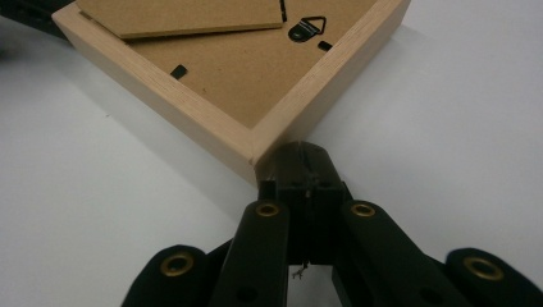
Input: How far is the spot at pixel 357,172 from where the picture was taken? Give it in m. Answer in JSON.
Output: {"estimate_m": 0.119}
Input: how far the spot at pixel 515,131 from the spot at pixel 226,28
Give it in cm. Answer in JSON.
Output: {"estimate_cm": 14.4}
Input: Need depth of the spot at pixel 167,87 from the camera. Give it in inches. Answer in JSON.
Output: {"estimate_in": 3.9}
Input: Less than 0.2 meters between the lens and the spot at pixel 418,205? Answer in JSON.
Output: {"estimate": true}
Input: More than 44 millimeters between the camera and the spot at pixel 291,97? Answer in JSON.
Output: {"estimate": true}
